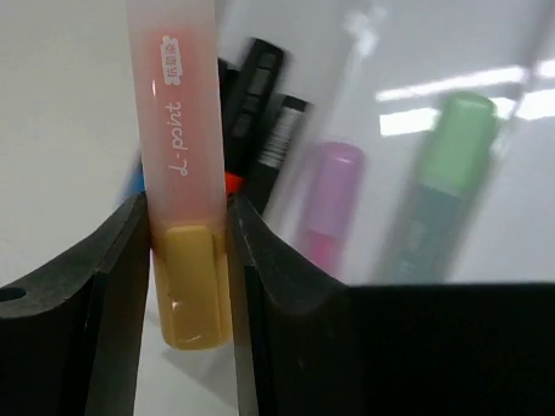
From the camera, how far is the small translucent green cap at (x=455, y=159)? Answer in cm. 21.1 cm
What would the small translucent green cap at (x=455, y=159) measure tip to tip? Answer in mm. 45 mm
